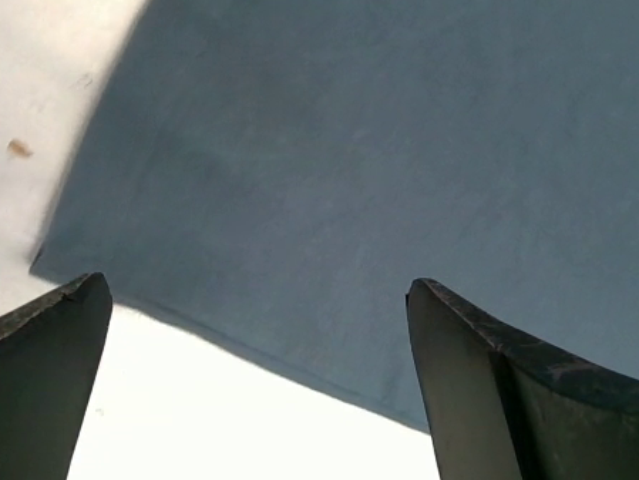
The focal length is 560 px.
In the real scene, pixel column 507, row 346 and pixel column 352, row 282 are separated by 13.9 centimetres, point to point.
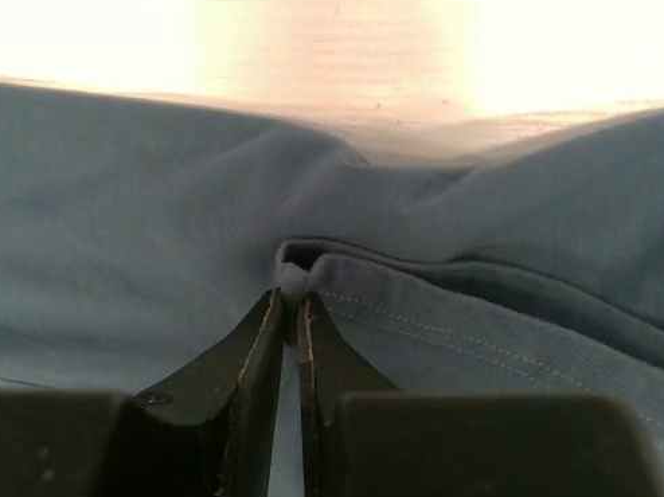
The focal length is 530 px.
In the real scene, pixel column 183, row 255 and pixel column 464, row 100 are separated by 10.0 centimetres, point to point.
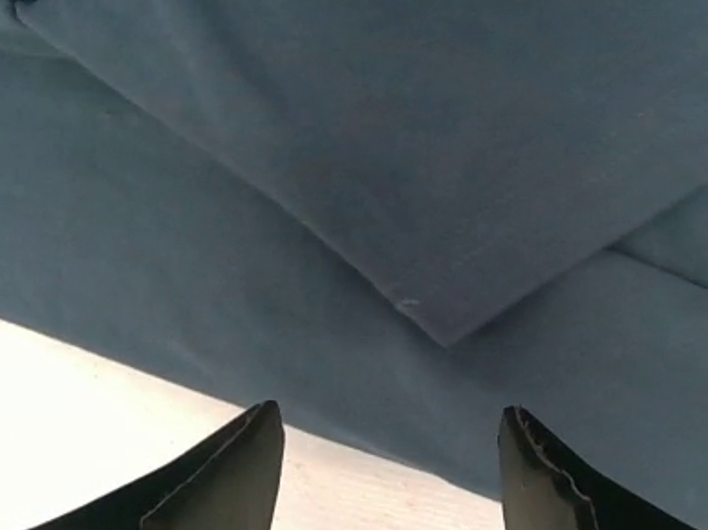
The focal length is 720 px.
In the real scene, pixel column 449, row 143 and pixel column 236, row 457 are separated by 8.6 centimetres, point to point.
